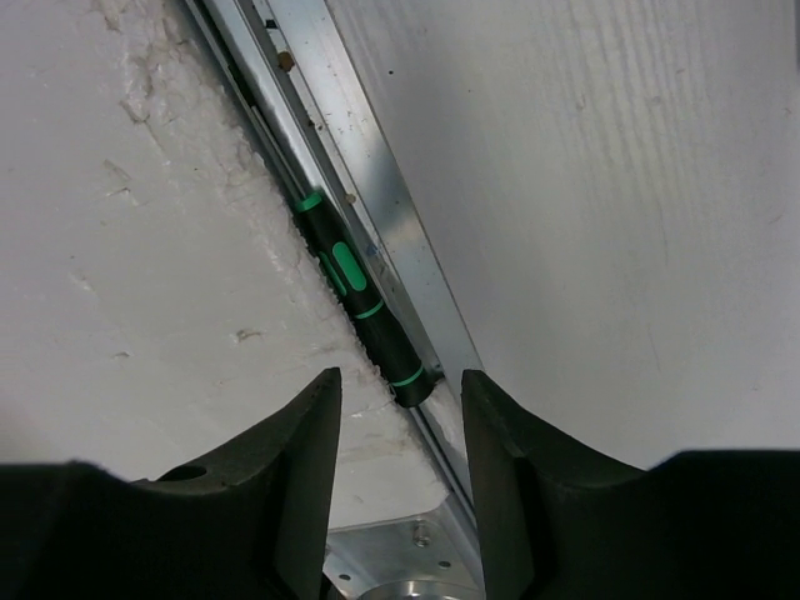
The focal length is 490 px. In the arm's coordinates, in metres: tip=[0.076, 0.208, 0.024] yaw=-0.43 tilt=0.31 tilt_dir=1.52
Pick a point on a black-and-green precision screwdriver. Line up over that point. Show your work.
Black-and-green precision screwdriver: at (356, 294)
Where the gripper would land: (413, 306)
Error right in the picture ≈ -0.021 m
Error up in the picture ≈ 0.005 m
Picture right, in the arm's axes = (cos(yaw), sin(yaw)) = (cos(-0.43), sin(-0.43)) = (0.909, -0.417)
Picture up, in the arm's axes = (-sin(yaw), cos(yaw)) = (0.417, 0.909)
Move = error right × picture right + error up × picture up = -0.021 × (0.909, -0.417) + 0.005 × (0.417, 0.909) = (-0.017, 0.013) m
New position = tip + move = (0.076, 0.208) + (-0.017, 0.013) = (0.059, 0.221) m
Length of the move = √((-0.017)² + 0.013²) = 0.021 m
Already lined up (within 0.02 m)? 0.021 ≥ 0.02, so no
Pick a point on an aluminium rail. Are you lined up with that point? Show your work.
Aluminium rail: at (376, 150)
Where the gripper would land: (413, 306)
Error right in the picture ≈ -0.011 m
Error up in the picture ≈ 0.058 m
Picture right, in the arm's axes = (cos(yaw), sin(yaw)) = (cos(-0.43), sin(-0.43)) = (0.909, -0.417)
Picture up, in the arm's axes = (-sin(yaw), cos(yaw)) = (0.417, 0.909)
Move = error right × picture right + error up × picture up = -0.011 × (0.909, -0.417) + 0.058 × (0.417, 0.909) = (0.014, 0.057) m
New position = tip + move = (0.076, 0.208) + (0.014, 0.057) = (0.090, 0.265) m
Length of the move = √(0.014² + 0.057²) = 0.059 m
Lined up (within 0.02 m)? 0.059 ≥ 0.02, so no
